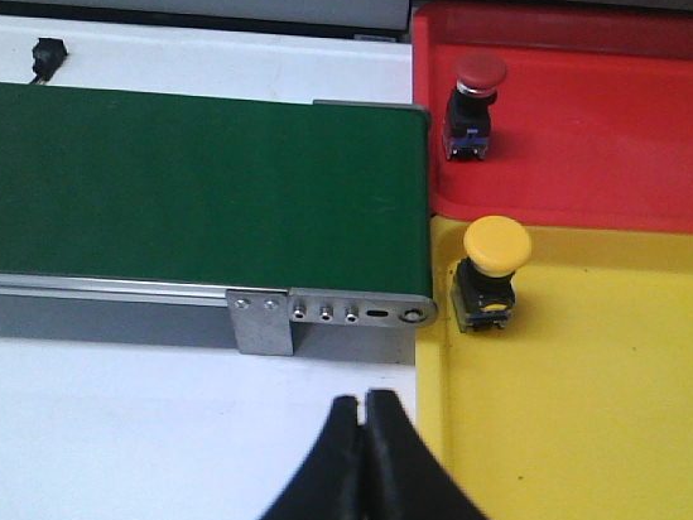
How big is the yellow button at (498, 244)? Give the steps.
Real size ≈ 3.5 cm
Endpoints: (471, 258), (525, 231)
Apparent size = √((525 − 471)² + (258 − 231)²) = 60 px
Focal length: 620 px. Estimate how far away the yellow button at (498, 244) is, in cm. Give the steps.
Distance from the camera = focal length × real size ÷ apparent size = 620 × 3.5 ÷ 60 = 36.2 cm
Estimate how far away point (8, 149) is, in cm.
37.7
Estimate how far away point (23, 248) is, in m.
0.337
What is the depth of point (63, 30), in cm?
56.0
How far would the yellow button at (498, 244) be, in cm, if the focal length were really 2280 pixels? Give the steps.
Distance from the camera = focal length × real size ÷ apparent size = 2280 × 3.5 ÷ 60 = 133.0 cm
